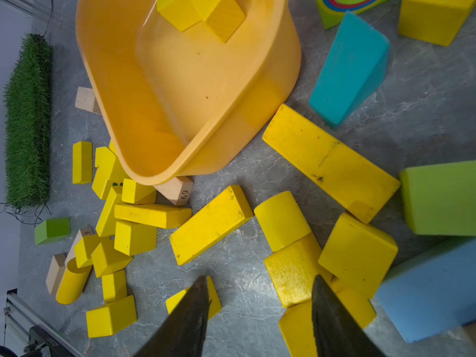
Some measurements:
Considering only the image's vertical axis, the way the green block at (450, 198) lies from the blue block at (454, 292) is up.
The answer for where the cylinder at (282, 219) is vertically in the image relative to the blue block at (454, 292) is up.
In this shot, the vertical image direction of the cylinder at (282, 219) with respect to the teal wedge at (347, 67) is down.
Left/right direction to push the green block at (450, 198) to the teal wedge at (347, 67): left.
